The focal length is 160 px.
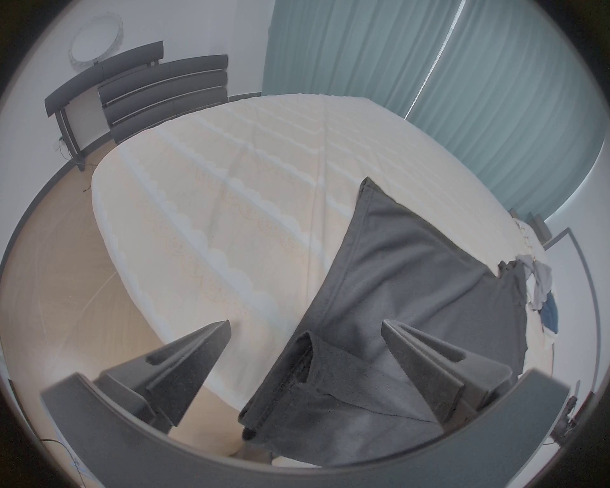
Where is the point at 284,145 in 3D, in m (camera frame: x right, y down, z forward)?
(-0.032, -0.167, 0.254)

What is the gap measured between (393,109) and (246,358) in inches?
67.32

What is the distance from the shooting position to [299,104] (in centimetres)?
41.5

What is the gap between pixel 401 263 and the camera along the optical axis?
0.542ft

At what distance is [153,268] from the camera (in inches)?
4.59

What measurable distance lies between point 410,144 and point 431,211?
15.51 inches

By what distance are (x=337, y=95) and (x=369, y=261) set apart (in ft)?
5.946

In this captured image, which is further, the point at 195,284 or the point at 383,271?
the point at 383,271

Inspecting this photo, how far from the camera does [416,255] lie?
174 mm

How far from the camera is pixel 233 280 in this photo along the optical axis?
13.0 centimetres

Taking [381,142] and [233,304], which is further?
[381,142]

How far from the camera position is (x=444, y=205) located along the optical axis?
29.0 centimetres

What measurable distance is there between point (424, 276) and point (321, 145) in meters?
0.272

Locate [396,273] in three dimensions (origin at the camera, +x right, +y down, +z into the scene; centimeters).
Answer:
(9.8, 3.2, 15.8)

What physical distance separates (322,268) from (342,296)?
3.2cm

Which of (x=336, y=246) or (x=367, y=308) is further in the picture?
(x=336, y=246)

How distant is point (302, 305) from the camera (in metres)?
0.133

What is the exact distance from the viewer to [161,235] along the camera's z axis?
13.1cm

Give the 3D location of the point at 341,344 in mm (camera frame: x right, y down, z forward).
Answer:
(29, 77, 112)

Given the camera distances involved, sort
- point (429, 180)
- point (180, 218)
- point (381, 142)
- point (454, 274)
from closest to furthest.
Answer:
1. point (180, 218)
2. point (454, 274)
3. point (429, 180)
4. point (381, 142)

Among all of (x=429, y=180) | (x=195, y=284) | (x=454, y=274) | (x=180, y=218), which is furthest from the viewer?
(x=429, y=180)

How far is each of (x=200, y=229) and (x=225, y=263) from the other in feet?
0.147

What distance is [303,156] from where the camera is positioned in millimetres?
246
